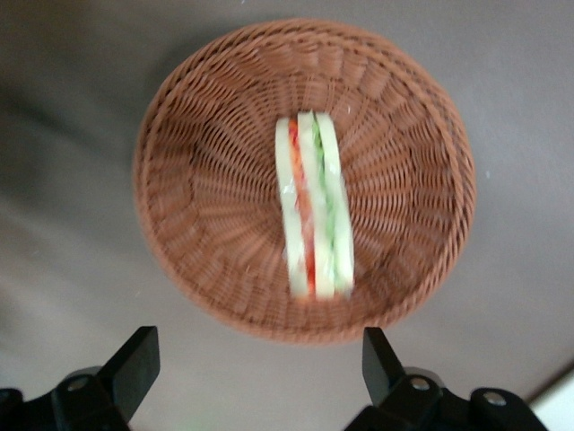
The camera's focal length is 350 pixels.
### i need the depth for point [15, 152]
Roughly 0.369 m.

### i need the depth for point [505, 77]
Roughly 0.286 m.

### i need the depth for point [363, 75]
Roughly 0.272 m.

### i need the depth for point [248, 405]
Roughly 0.480 m.

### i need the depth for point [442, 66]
Roughly 0.289 m.

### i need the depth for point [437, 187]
Roughly 0.295 m.

